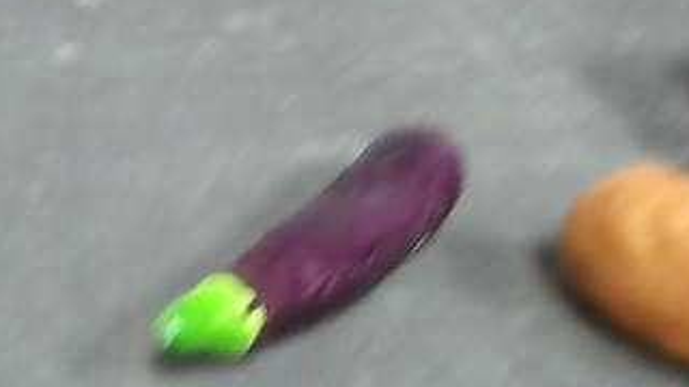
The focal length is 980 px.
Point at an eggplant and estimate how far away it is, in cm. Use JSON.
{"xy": [321, 259], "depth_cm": 32.1}
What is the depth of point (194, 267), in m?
0.351
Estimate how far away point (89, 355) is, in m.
0.304
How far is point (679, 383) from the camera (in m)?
0.336
